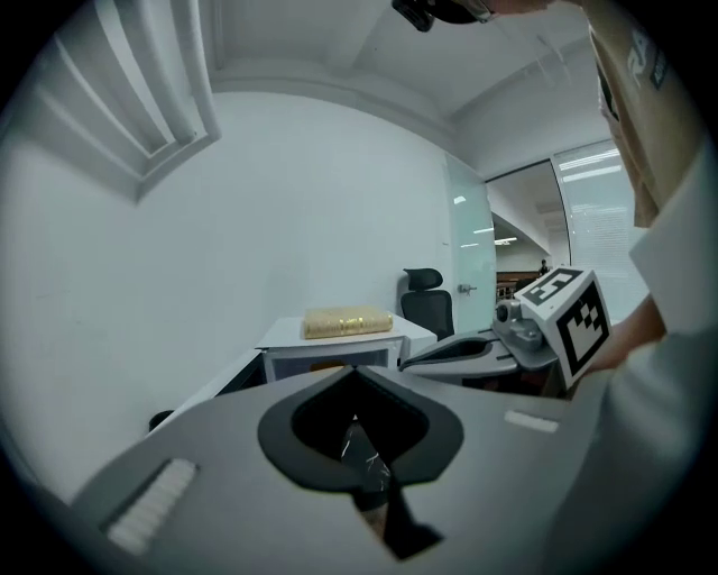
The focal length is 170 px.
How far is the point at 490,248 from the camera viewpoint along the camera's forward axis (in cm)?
167.9

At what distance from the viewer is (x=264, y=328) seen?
860 millimetres

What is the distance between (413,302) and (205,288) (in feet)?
3.968

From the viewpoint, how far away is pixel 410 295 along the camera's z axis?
1.046m

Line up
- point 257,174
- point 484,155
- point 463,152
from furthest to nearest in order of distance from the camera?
point 463,152
point 484,155
point 257,174

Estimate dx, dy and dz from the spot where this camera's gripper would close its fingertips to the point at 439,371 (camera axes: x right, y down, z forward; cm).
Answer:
(6.0, 1.9, 1.5)

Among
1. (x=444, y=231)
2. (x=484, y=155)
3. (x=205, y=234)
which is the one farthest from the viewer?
(x=484, y=155)

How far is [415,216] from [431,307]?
2.394ft

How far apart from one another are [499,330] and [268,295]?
3.175 ft

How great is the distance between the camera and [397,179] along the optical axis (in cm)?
120.2

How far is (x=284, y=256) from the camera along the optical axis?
0.899 metres

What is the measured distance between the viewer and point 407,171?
124.6cm

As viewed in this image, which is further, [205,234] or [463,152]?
[463,152]

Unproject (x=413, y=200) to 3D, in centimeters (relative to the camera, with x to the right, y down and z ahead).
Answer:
(45.3, -69.8, 126.7)

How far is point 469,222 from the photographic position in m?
1.531

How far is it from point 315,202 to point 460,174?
5.382 feet

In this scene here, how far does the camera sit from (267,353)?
0.325 meters

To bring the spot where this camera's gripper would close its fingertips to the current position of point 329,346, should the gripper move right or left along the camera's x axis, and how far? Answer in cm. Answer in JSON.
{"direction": "left", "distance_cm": 7.1}

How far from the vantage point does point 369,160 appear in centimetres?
110.0

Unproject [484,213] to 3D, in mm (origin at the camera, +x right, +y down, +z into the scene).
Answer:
(1491, -849, 1648)

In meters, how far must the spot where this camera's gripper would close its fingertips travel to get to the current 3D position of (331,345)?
0.270

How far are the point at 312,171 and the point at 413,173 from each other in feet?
2.859

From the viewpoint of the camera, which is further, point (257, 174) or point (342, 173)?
point (342, 173)

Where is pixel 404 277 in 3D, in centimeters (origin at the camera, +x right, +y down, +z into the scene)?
(34.5, -5.7, 123.3)

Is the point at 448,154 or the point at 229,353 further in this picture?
the point at 448,154

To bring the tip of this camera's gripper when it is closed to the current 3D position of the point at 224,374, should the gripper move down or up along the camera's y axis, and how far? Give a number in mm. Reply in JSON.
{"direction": "down", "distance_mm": 87}

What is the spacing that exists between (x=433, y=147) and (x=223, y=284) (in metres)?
2.174
